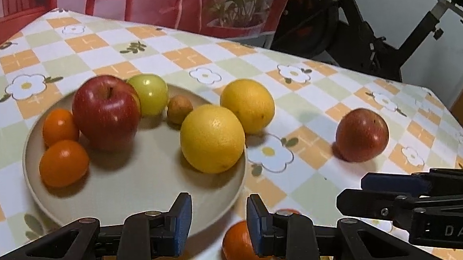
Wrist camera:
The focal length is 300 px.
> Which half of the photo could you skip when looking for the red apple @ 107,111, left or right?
right
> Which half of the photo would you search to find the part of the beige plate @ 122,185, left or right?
left
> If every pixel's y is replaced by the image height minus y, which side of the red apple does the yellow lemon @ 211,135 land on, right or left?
right
